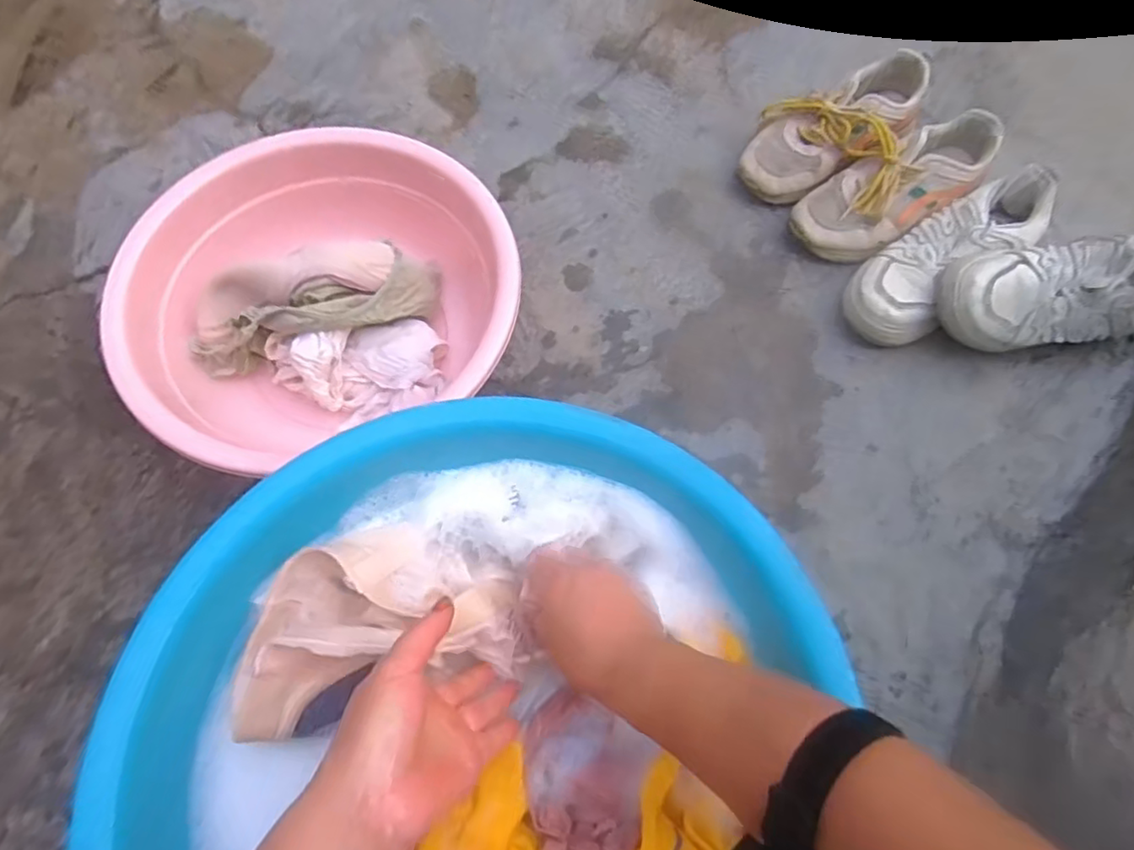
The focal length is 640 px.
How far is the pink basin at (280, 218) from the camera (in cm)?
62.5
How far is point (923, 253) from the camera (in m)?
0.628
